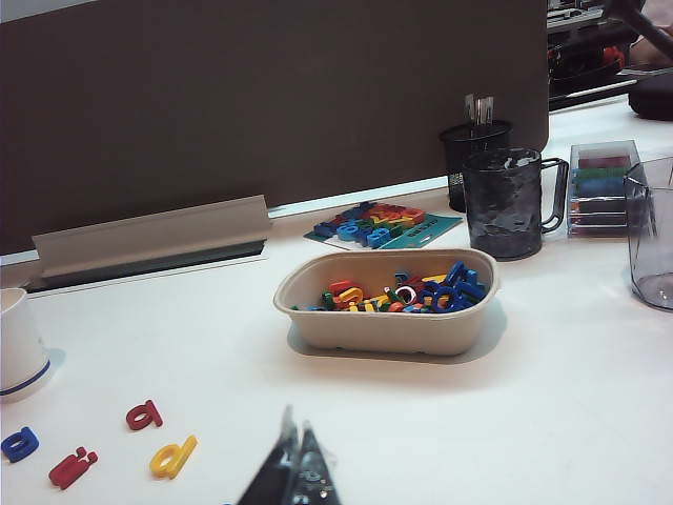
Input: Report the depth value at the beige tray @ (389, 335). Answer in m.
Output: 0.368 metres.
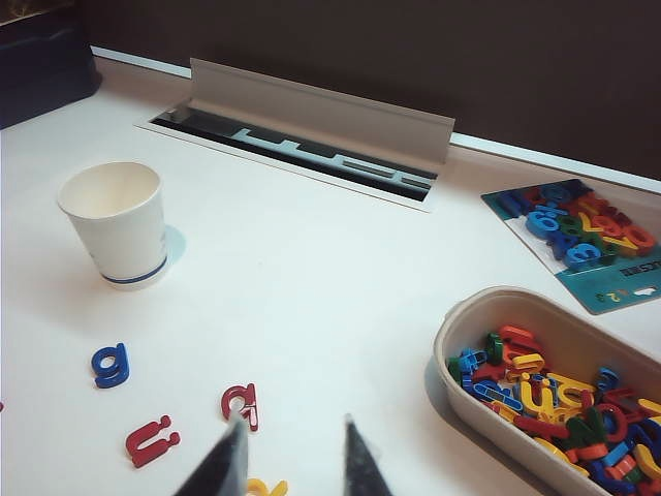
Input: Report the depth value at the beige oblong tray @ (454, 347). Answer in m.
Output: 0.326 metres.
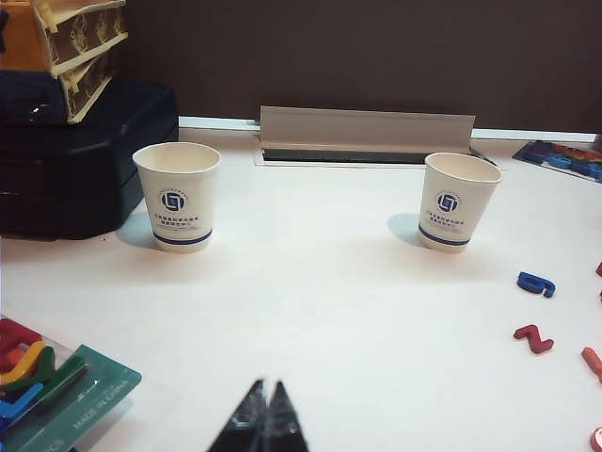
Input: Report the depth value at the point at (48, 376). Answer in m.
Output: 0.226 metres.
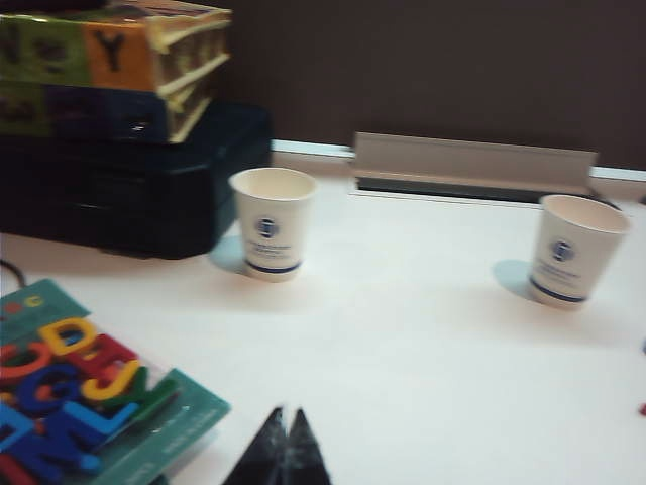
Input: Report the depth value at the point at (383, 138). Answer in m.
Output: 0.684 metres.
